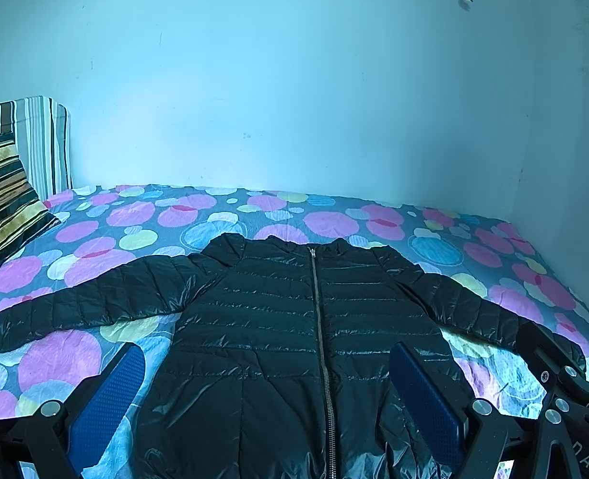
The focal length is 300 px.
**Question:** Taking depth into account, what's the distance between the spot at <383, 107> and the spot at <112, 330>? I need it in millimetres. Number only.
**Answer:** 978

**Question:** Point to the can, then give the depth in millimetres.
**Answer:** No can visible

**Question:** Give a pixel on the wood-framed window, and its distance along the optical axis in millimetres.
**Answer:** Wood-framed window not visible

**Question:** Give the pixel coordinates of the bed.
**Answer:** <85, 241>

